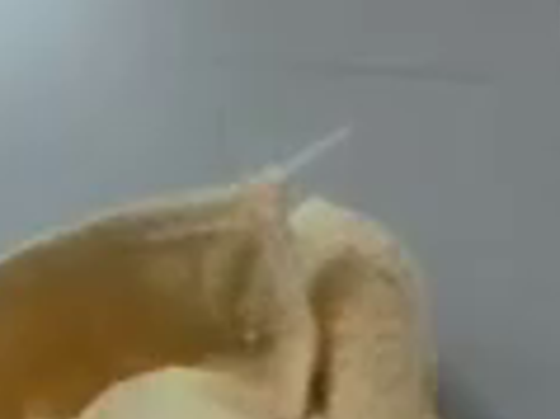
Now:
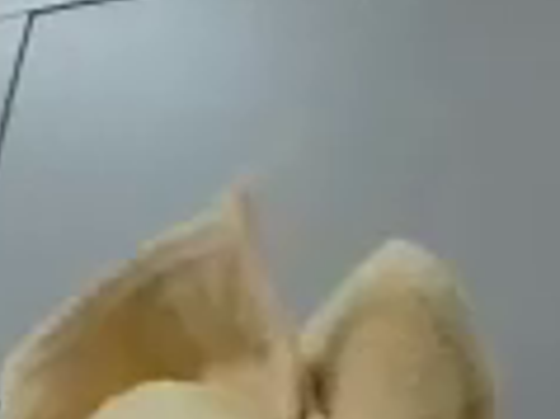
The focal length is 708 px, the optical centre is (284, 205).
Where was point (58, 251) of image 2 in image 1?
out of view
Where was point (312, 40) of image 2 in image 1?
[15, 0]
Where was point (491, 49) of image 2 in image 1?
[210, 32]
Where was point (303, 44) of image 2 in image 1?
[4, 5]
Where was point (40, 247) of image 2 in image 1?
out of view
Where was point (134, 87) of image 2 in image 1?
out of view
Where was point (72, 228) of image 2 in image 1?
out of view
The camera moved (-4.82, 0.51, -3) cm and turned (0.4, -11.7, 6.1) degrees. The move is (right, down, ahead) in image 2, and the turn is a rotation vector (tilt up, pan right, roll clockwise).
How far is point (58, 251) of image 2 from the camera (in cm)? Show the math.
In image 1: out of view, so can't triangulate
Estimated depth ≈ 21.9 cm
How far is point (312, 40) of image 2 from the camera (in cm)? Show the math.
In image 1: (15, 0)
Lens distortion: too large to triangulate
Estimated depth ≈ 22.0 cm
